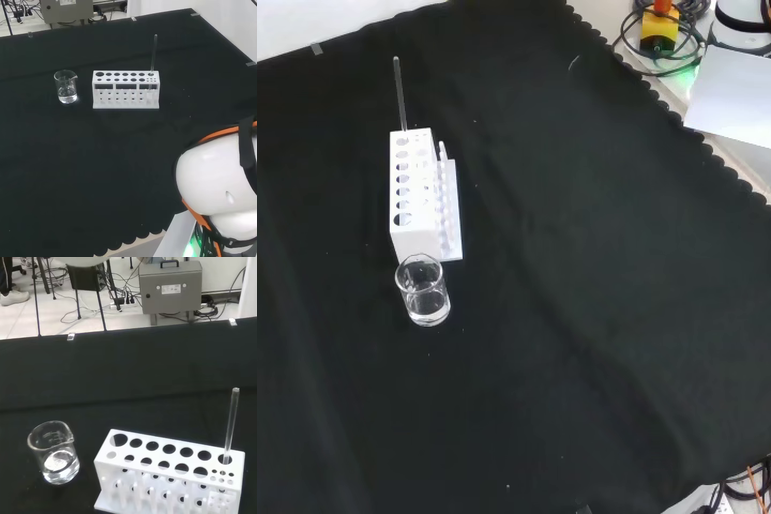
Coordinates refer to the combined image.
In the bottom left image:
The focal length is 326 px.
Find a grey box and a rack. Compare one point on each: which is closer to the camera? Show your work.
Grey box: pixel (170, 287), depth ≈ 235.9 cm
Rack: pixel (168, 476), depth ≈ 48.9 cm
Comparison: 48.9 < 235.9
Closer to the camera: rack
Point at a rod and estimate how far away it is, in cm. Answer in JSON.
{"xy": [230, 425], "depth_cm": 43.0}
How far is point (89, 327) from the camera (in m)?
2.566
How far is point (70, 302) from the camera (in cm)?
294.8
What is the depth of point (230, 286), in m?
2.660
